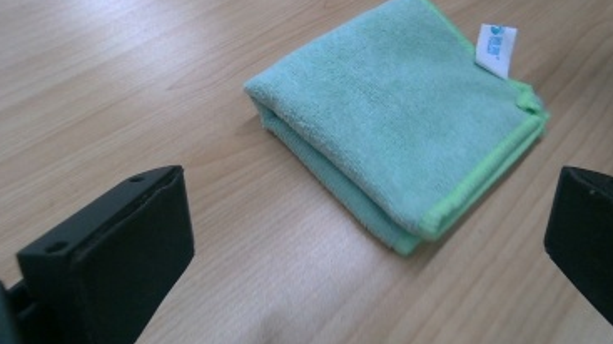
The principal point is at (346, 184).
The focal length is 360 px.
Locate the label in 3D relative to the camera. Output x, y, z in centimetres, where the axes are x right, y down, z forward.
(8.8, -7.8, 21.3)
